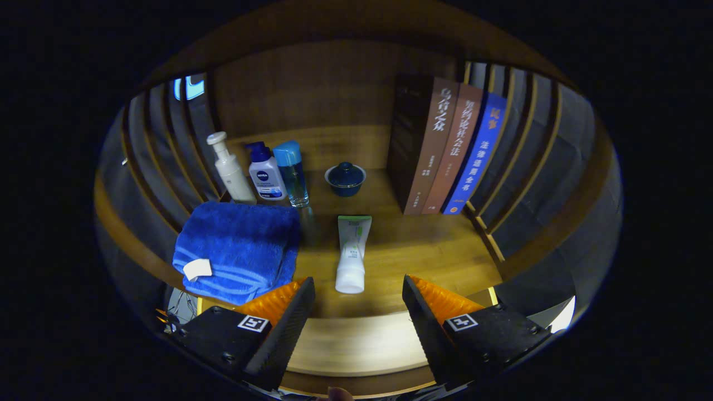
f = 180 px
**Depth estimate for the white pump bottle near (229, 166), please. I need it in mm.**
Roughly 242 millimeters.

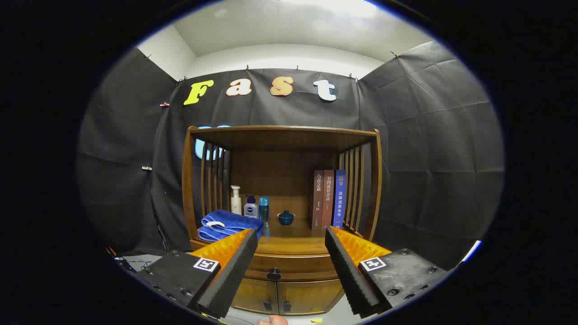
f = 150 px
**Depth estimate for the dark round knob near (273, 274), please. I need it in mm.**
Roughly 302 millimeters.

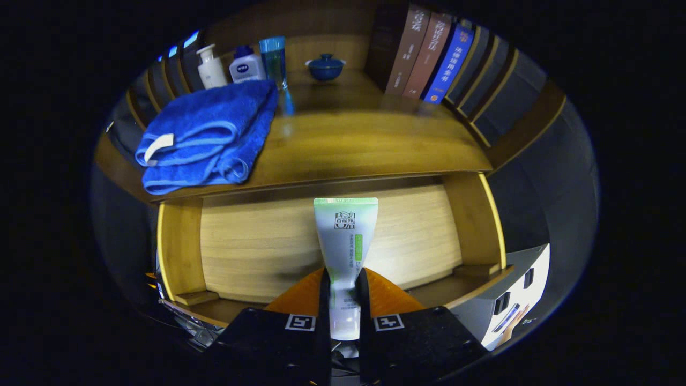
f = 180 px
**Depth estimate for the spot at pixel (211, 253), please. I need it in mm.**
Roughly 232 millimeters.

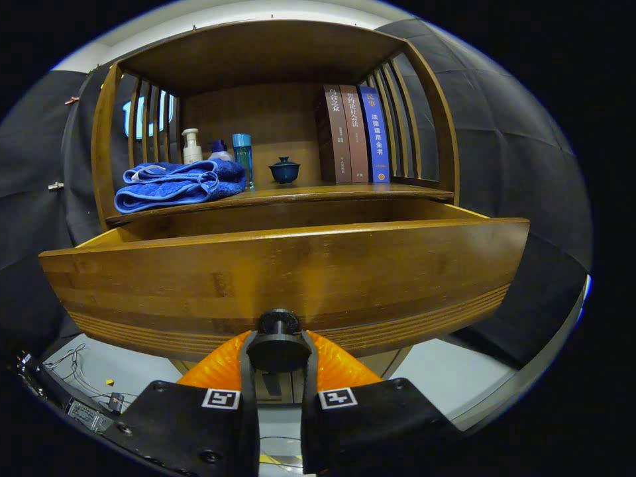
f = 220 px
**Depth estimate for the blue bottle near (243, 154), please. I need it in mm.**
Roughly 412 millimeters.

